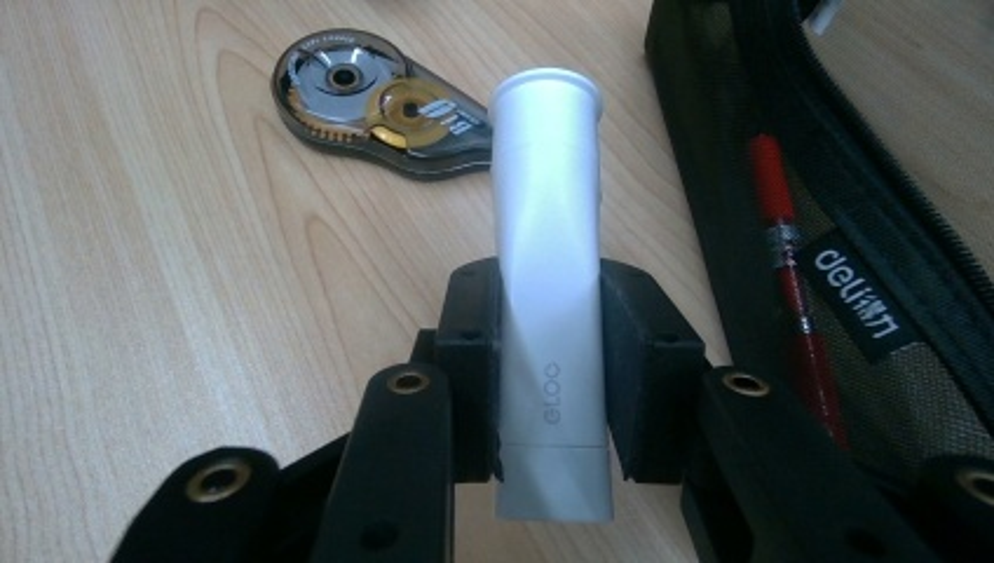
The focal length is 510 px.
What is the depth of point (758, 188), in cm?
11.5
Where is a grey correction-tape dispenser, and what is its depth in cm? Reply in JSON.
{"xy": [373, 104], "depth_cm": 17.4}
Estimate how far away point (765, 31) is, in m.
0.111
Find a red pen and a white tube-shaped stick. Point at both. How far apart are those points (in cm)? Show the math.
Red pen: pixel (793, 282), depth ~ 10.4 cm
White tube-shaped stick: pixel (547, 270), depth ~ 9.8 cm
Offset in the image plane ~ 5.1 cm
Depth offset = 10.4 - 9.8 = 0.6 cm
Straight-line distance = sqrt(offset in the image plane**2 + depth offset**2) = sqrt(5.1**2 + 0.6**2) = 5.1 cm
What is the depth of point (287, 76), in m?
0.175
